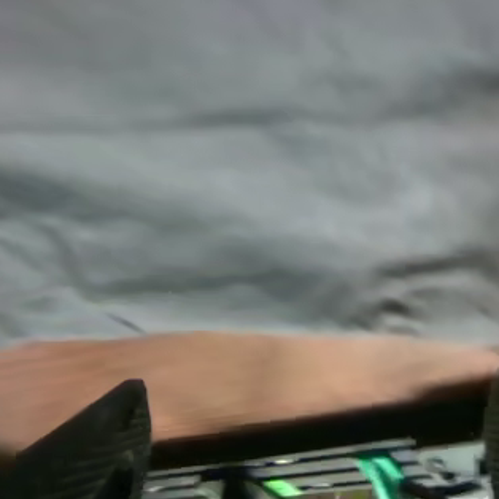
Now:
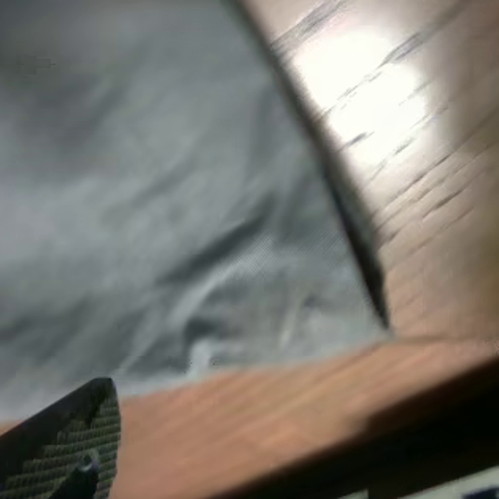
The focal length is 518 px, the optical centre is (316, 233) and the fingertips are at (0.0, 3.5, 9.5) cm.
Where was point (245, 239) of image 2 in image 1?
[455, 265]
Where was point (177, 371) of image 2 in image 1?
[364, 329]
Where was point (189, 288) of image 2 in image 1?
[396, 281]
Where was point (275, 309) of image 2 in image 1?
[456, 309]
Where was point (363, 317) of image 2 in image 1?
out of view
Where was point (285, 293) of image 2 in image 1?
[468, 302]
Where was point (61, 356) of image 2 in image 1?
[291, 301]
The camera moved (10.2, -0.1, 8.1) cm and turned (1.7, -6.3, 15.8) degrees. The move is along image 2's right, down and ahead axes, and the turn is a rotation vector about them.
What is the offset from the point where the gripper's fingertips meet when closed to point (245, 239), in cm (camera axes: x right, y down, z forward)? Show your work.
In image 1: (455, 265)
Lens distortion: small
Without the rotation = (455, 265) rotated by (-1.7, 6.3, -15.8) degrees = (523, 233)
Parallax in x = 523 - 245 = 278 px
Pixels from centre = 523 - 316 = 207 px
Depth = (focal length · move right - pixels from centre · move ahead) / parallax = (518 · 10.2 - 207 · 8.1) / 278 = (5283.6 - 1676.7) / 278 = 3606.9 / 278 = 13.0 cm
Right of the camera = (x - centre x) · depth / focal length = (245 - 316) · 13.0 / 518 = -1.8 cm
Down from the camera = (y - centre y) · depth / focal length = (239 - 233) · 13.0 / 518 = 0.2 cm
Offset = (right, down, depth) - fingertips = (-1.8, 0.2, 13.0) - (0.0, 3.5, 9.5) = (-1.8, -3.3, 3.5) cm
Would closing now pinch that exact spot? no
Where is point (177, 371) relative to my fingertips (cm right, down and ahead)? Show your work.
In image 1: (364, 329)
Lens distortion: small
Without the rotation = (364, 329) rotated by (-1.7, 6.3, -15.8) degrees = (449, 322)
Parallax in x = 449 - 177 = 272 px
Pixels from centre = 449 - 316 = 133 px
Depth = (focal length · move right - pixels from centre · move ahead) / parallax = (518 · 10.2 - 133 · 8.1) / 272 = (5283.6 - 1077.3) / 272 = 4206.3 / 272 = 15.5 cm
Right of the camera = (x - centre x) · depth / focal length = (177 - 316) · 15.5 / 518 = -4.2 cm
Down from the camera = (y - centre y) · depth / focal length = (371 - 233) · 15.5 / 518 = 4.1 cm
Offset = (right, down, depth) - fingertips = (-4.2, 4.1, 15.5) - (0.0, 3.5, 9.5) = (-4.2, 0.6, 6.0) cm
Would closing now pinch that exact spot? no
